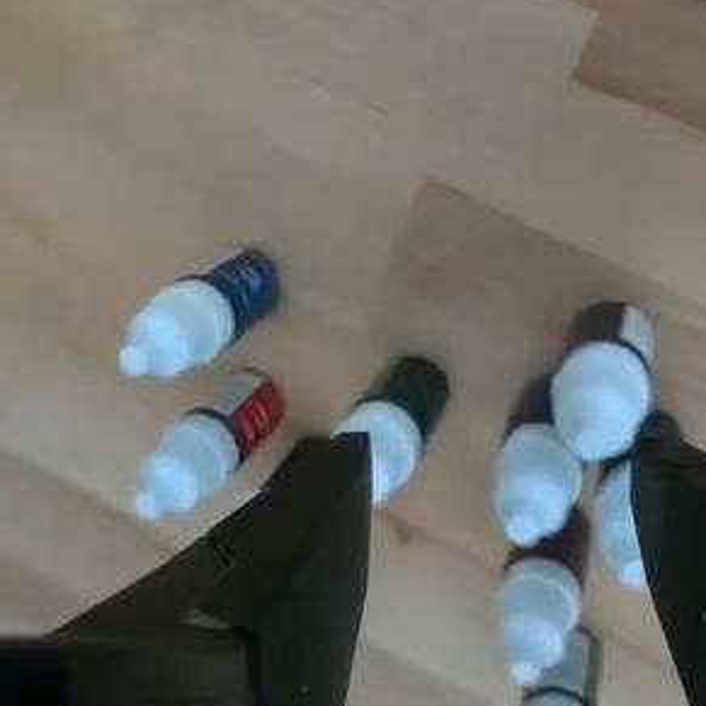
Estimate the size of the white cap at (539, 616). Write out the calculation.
Actual size ≈ 2.3 cm
Endpoints: (539, 559), (539, 673)
Size in pixels = 673 - 559 = 114 px
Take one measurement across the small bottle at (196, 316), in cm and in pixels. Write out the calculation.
Actual size ≈ 1.7 cm
Endpoints: (172, 284), (222, 350)
Size in pixels = √((222 - 172)² + (350 - 284)²) = 83 px
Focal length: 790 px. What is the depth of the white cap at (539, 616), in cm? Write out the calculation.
Distance from the camera = focal length · actual size / size in pixels = 790 · 2.3 / 114 = 15.9 cm
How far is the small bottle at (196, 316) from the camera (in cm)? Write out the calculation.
Distance from the camera = focal length · actual size / size in pixels = 790 · 1.7 / 83 = 16.2 cm
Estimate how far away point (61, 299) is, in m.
0.21
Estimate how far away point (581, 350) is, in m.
0.15
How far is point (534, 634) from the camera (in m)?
0.16
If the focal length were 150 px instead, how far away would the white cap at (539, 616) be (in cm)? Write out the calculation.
Distance from the camera = focal length · actual size / size in pixels = 150 · 2.3 / 114 = 3.0 cm
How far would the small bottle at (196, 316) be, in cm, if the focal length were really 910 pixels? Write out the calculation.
Distance from the camera = focal length · actual size / size in pixels = 910 · 1.7 / 83 = 18.6 cm
